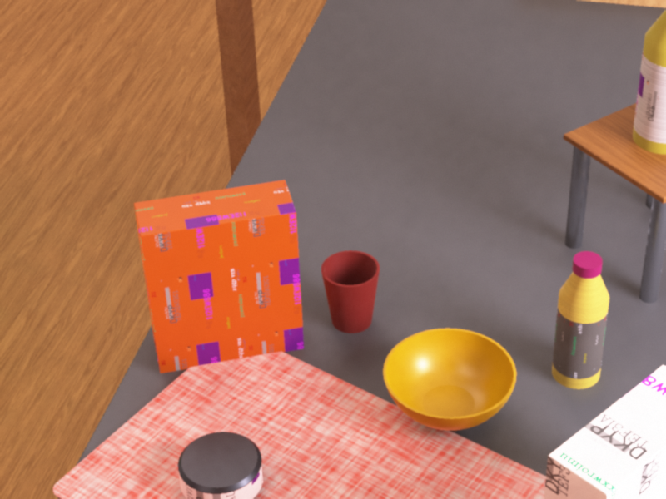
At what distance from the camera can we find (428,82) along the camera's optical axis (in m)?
2.02

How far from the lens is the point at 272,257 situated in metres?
1.47

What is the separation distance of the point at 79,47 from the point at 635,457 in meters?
2.66

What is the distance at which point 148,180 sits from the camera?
304.5 centimetres

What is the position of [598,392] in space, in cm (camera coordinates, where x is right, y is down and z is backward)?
(29.0, 15.6, -148.8)

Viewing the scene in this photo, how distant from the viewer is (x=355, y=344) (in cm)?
156.2

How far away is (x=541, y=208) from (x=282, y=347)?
42.2 cm

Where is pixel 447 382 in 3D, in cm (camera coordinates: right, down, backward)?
(12.6, 14.6, -149.7)

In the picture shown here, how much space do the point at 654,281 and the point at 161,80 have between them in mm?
2028

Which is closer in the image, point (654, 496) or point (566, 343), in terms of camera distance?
point (654, 496)

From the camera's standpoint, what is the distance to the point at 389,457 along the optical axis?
141.7cm

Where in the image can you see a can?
(221, 467)

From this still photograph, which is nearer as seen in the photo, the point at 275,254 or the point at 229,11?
the point at 275,254

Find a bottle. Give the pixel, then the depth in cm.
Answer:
[580,323], 143.6 cm

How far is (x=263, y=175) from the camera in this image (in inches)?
72.40

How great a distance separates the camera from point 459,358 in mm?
1503

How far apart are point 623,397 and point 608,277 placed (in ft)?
1.56

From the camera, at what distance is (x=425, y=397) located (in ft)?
4.86

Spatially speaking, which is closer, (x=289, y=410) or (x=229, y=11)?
(x=289, y=410)
